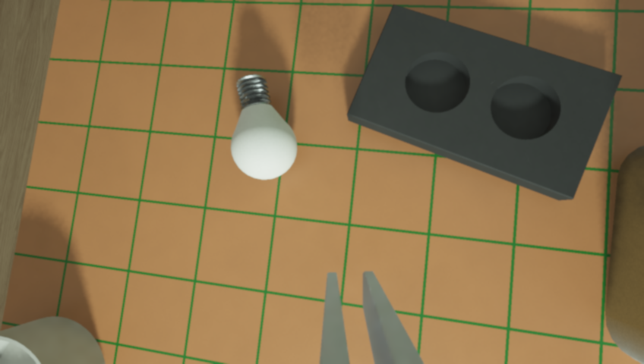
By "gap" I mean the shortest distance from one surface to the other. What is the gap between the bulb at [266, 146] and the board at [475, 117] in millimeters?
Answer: About 25 millimetres
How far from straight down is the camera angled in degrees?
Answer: About 10°
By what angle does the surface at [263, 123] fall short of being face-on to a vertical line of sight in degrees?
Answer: About 33°
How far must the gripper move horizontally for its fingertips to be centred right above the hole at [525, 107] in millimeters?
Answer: About 98 millimetres
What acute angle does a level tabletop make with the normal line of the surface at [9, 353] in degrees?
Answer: About 90°
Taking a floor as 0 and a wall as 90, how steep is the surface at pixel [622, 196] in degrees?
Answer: About 90°
